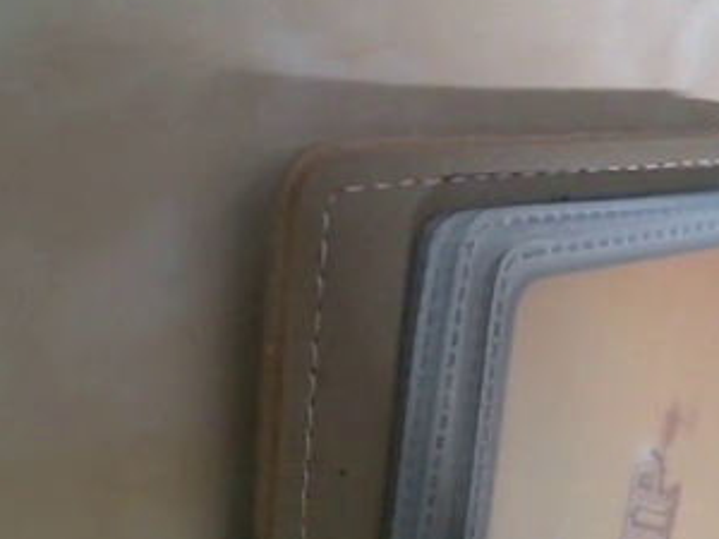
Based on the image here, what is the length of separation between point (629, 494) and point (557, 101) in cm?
4.4

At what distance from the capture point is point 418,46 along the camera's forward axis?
0.285ft

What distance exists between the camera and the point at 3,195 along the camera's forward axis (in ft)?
0.23

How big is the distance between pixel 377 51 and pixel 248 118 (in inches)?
0.55

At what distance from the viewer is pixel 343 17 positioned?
82mm

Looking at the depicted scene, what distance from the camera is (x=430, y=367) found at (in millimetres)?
85

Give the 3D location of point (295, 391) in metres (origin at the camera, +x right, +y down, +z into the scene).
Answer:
(-0.006, 0.011, 0.082)

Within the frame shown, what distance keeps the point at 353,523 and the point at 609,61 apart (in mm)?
55

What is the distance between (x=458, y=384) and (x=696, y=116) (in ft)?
0.16

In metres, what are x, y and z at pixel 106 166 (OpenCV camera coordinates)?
(-0.020, -0.008, 0.073)

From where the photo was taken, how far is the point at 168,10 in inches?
2.87

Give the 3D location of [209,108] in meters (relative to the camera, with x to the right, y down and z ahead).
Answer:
(-0.012, -0.013, 0.077)

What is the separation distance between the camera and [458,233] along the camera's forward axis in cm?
8.3

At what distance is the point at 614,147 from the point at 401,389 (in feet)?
0.11

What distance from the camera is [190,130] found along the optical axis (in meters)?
0.08

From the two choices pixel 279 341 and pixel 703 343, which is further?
pixel 703 343

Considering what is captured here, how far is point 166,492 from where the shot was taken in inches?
3.32

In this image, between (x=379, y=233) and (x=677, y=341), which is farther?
(x=677, y=341)

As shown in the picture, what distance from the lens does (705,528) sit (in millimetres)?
116

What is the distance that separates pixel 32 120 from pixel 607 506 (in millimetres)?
72
